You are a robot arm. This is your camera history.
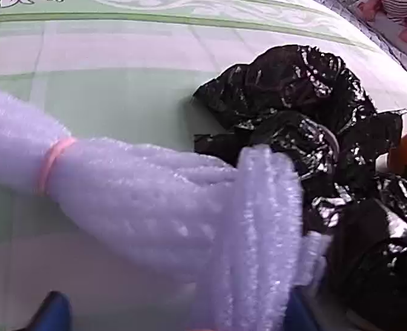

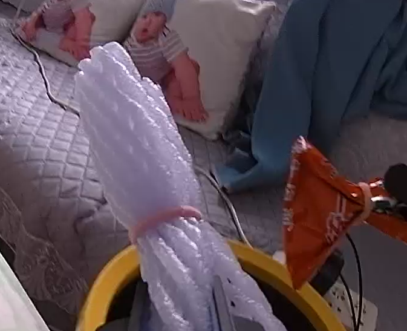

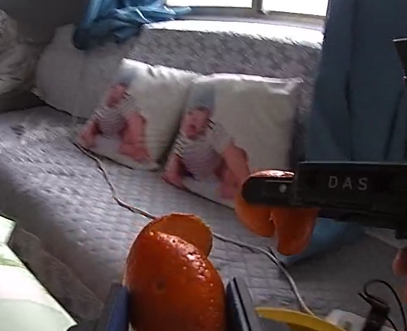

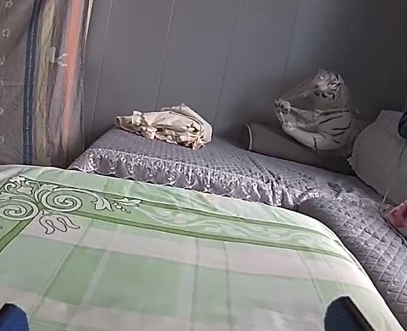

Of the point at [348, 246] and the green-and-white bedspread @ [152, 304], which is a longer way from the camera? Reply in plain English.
The point at [348, 246].

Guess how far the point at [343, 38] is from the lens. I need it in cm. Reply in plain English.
It's 239.9 cm away.

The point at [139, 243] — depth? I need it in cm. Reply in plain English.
53.5 cm, roughly.

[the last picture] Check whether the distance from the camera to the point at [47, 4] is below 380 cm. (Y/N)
Y

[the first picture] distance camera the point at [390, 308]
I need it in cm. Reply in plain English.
About 11.8 cm.

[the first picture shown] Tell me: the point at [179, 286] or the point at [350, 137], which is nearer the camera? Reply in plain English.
The point at [179, 286], by the look of it.

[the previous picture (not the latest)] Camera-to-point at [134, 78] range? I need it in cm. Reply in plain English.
That's 133.6 cm.

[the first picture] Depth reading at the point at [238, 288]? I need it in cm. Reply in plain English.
Around 9.5 cm.

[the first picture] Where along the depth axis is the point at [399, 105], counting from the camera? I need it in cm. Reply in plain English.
Looks like 31.1 cm.

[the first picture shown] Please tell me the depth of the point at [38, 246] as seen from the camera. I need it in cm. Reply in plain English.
Roughly 13.4 cm from the viewpoint.

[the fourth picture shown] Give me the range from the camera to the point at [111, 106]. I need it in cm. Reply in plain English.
About 239.7 cm.

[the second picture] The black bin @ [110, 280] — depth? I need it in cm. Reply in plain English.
I'd estimate 28.7 cm.

